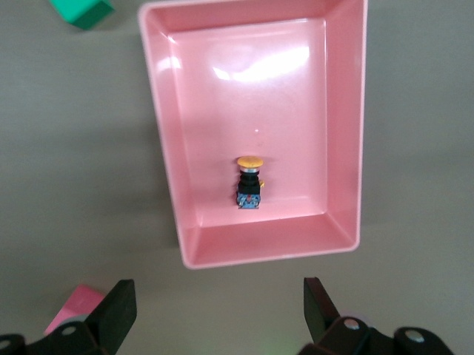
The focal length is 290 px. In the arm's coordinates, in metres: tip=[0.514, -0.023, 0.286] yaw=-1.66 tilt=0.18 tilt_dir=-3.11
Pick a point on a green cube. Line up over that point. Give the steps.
Green cube: pixel (83, 14)
Where the gripper would land: (225, 160)
Offset right in the image ≈ -0.167 m
Offset up in the image ≈ 0.196 m
Image right, in the arm's axes = (cos(yaw), sin(yaw)) = (cos(-1.66), sin(-1.66)) = (-0.089, -0.996)
Image up, in the arm's axes = (-sin(yaw), cos(yaw)) = (0.996, -0.089)
Move = offset right × image right + offset up × image up = -0.167 × (-0.089, -0.996) + 0.196 × (0.996, -0.089) = (0.210, 0.149) m
Target = tip + move = (0.514, -0.023) + (0.210, 0.149) = (0.724, 0.126) m
Distance to move = √(0.210² + 0.149²) = 0.257 m
Lined up to begin with (within 0.02 m)? 0.257 ≥ 0.02, so no
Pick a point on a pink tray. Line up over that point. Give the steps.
Pink tray: pixel (259, 78)
Where the gripper would land: (225, 160)
Offset right in the image ≈ 0.052 m
Offset up in the image ≈ 0.122 m
Image right, in the arm's axes = (cos(yaw), sin(yaw)) = (cos(-1.66), sin(-1.66)) = (-0.089, -0.996)
Image up, in the arm's axes = (-sin(yaw), cos(yaw)) = (0.996, -0.089)
Move = offset right × image right + offset up × image up = 0.052 × (-0.089, -0.996) + 0.122 × (0.996, -0.089) = (0.117, -0.063) m
Target = tip + move = (0.514, -0.023) + (0.117, -0.063) = (0.631, -0.086) m
Distance to move = √(0.117² + (-0.063)²) = 0.133 m
Lined up to begin with (within 0.02 m)? 0.133 ≥ 0.02, so no
